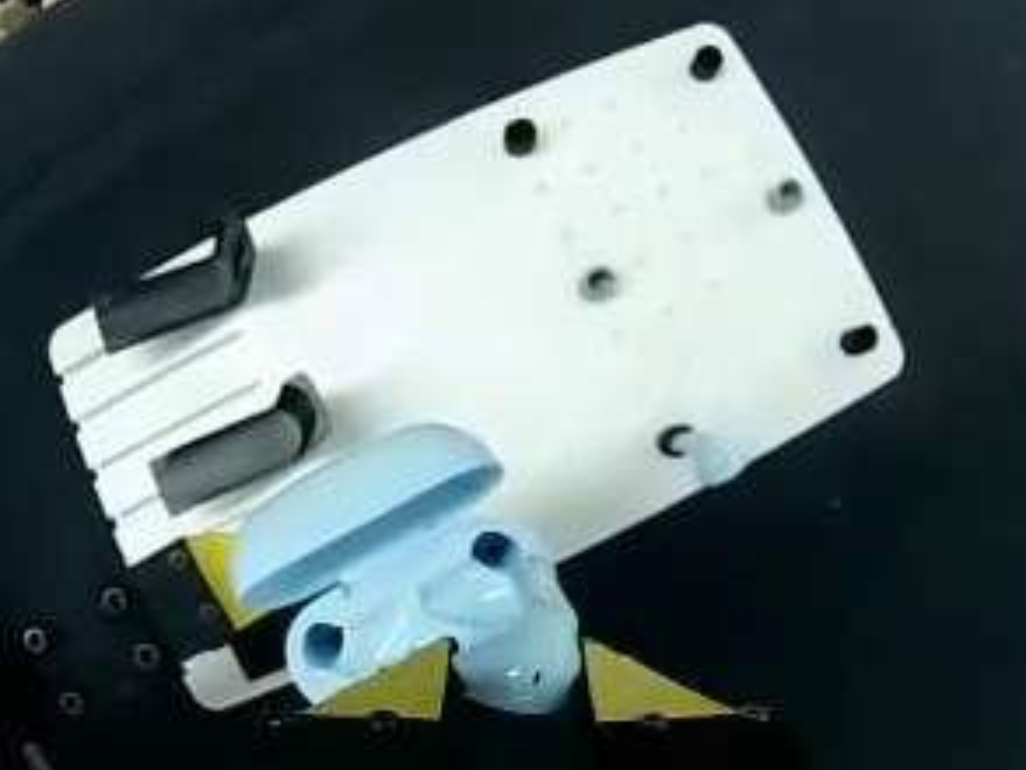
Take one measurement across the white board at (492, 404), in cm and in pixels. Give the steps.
Physical size: about 15.8 cm
Edges: (375, 157), (564, 556)
Size in the image = sqrt((564 - 375)^2 + (556 - 157)^2) = 441 px
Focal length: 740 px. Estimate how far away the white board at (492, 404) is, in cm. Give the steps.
Depth = focal length * physical size / size in the image = 740 * 15.8 / 441 = 26.5 cm
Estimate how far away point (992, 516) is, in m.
0.261
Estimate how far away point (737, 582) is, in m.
0.255
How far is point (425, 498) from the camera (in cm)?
11.1
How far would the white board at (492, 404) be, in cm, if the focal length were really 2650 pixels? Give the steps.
Depth = focal length * physical size / size in the image = 2650 * 15.8 / 441 = 94.9 cm
